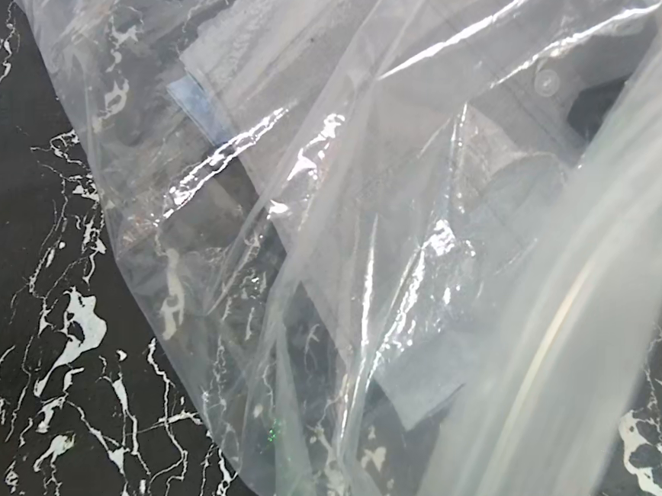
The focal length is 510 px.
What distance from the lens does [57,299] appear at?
0.33 metres

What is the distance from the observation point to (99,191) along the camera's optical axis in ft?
1.16

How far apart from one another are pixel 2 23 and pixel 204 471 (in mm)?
350

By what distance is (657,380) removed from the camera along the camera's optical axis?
245 mm

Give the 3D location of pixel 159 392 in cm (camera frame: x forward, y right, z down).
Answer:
(29.8, -9.1, 7.4)

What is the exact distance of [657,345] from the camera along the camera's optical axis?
25.1 cm

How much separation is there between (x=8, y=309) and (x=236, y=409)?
155 millimetres

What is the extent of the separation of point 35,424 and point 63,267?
0.09 m

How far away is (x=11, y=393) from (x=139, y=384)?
2.88 inches

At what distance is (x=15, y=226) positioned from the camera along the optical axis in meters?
0.36

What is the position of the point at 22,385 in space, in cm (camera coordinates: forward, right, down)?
(31.6, -16.8, 7.2)

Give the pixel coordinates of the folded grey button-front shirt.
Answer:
(390, 70)

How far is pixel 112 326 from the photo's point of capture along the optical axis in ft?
1.04

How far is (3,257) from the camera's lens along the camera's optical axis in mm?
349

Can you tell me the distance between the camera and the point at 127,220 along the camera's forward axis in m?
0.34
